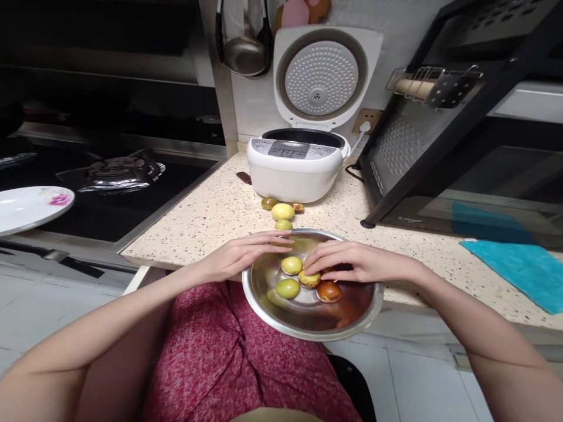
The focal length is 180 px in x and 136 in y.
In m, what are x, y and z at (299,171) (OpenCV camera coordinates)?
(0.036, -0.105, 0.369)

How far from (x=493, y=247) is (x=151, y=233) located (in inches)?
29.47

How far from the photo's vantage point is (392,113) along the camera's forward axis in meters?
0.492

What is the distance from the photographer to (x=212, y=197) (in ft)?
1.601

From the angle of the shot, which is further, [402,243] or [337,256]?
[402,243]

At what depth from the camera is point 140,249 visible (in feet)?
1.158

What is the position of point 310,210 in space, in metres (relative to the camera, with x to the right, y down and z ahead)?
(0.075, -0.002, 0.468)

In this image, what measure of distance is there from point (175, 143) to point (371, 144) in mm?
776

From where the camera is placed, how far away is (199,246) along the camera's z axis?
362 millimetres

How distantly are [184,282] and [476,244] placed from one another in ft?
1.975

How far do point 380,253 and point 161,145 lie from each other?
93.8 cm

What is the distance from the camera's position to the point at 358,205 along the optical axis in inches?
19.61

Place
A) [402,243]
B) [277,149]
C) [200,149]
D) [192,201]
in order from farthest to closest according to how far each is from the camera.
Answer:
[200,149] > [192,201] > [402,243] > [277,149]

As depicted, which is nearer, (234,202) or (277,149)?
(277,149)

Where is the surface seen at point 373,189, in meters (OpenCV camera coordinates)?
(0.239, -0.074, 0.473)

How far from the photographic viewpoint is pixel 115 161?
547mm

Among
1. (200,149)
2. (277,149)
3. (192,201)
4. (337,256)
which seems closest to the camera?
(337,256)

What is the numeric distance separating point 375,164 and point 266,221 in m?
0.396

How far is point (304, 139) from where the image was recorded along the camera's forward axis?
1.585ft

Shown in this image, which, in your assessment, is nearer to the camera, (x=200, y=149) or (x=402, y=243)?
(x=402, y=243)

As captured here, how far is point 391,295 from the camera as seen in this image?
0.304 meters

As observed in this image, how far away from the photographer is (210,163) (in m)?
0.859

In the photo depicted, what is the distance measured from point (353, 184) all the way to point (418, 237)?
27.5 cm
